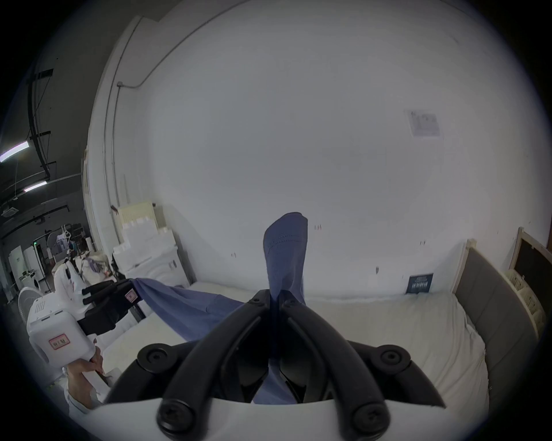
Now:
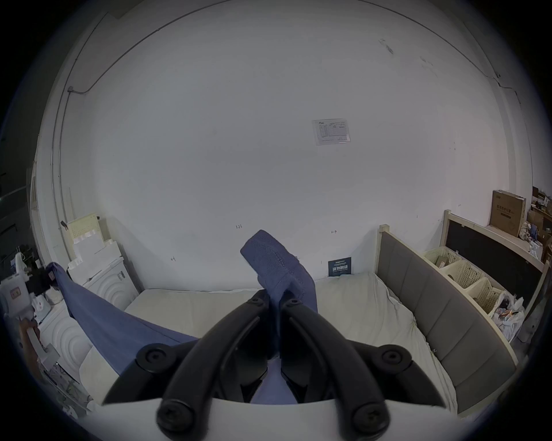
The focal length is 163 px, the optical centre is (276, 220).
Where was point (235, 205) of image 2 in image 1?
[314, 199]
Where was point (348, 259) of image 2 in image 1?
[430, 276]
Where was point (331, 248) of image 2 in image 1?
[416, 261]
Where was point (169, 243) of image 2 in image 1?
[230, 237]
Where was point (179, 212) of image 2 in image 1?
[245, 203]
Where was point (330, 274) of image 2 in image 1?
[408, 291]
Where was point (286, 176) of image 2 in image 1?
[377, 169]
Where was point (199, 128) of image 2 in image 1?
[270, 110]
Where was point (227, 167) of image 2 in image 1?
[306, 154]
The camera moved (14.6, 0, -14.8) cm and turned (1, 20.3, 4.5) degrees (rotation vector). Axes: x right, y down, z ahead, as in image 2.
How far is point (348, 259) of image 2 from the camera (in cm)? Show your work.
Match in image 1: (430, 276)
Lens distortion: too large to triangulate
Estimated depth: about 107.8 cm
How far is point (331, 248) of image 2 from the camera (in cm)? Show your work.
Match in image 1: (416, 261)
Lens distortion: too large to triangulate
Estimated depth: about 106.3 cm
